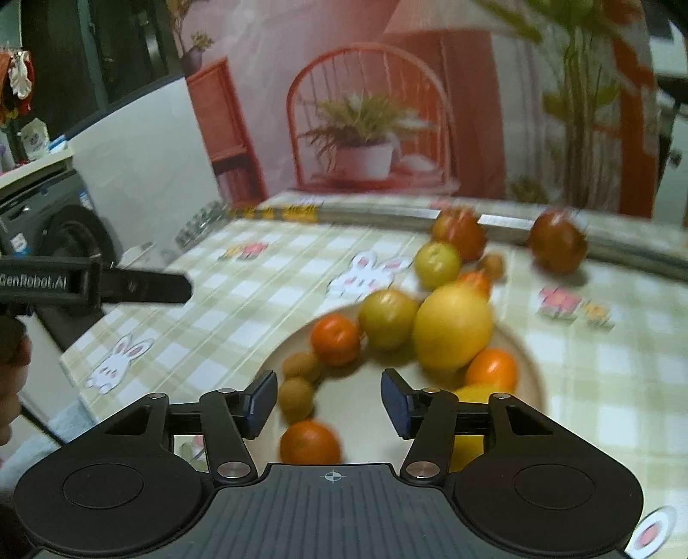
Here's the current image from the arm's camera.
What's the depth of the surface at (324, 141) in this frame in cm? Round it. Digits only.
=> 77
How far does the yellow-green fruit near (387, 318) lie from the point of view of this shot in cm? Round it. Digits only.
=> 24
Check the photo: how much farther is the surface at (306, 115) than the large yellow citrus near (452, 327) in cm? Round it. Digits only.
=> 54
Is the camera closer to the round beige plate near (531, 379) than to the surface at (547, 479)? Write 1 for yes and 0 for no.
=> 0
